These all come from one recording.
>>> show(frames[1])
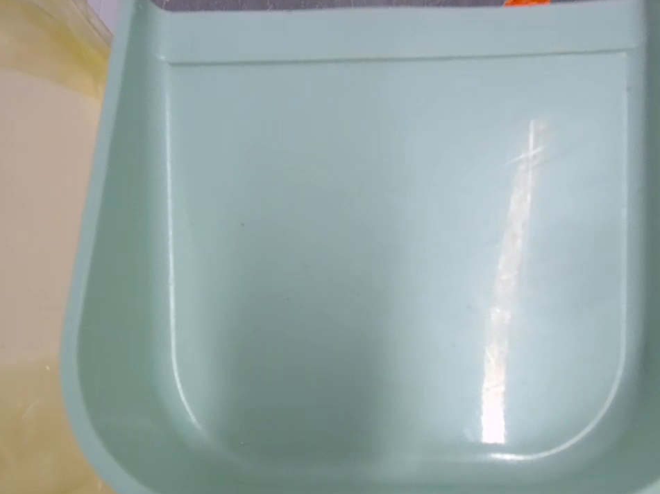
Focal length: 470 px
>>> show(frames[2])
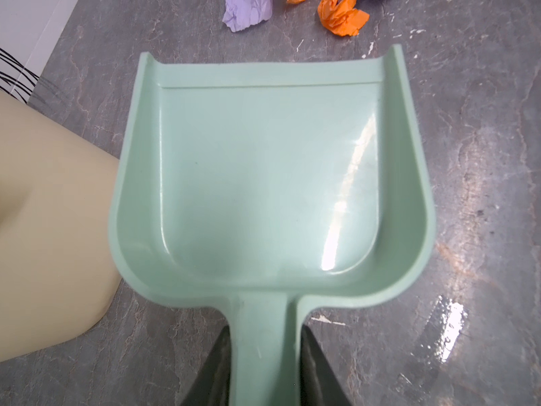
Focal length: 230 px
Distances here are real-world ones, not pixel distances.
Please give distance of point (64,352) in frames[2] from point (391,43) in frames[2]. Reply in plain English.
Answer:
A string stretched from point (64,352) in frames[2] to point (391,43) in frames[2] would measure 17.7 inches.
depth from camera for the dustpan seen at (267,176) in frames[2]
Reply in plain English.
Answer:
The camera's distance to the dustpan seen at (267,176) in frames[2] comes out to 5.0 inches.
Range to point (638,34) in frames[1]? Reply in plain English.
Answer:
Relative to the camera, point (638,34) in frames[1] sits at a depth of 4.8 inches.
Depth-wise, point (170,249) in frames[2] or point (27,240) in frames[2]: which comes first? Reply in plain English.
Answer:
When point (170,249) in frames[2] and point (27,240) in frames[2] are compared by distance to the camera, the closer is point (170,249) in frames[2].
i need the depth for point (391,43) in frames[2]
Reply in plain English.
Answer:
The picture puts point (391,43) in frames[2] at a depth of 8.8 inches.
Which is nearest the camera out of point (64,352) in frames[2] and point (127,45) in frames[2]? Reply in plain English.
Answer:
When point (64,352) in frames[2] and point (127,45) in frames[2] are compared by distance to the camera, the closer is point (64,352) in frames[2].
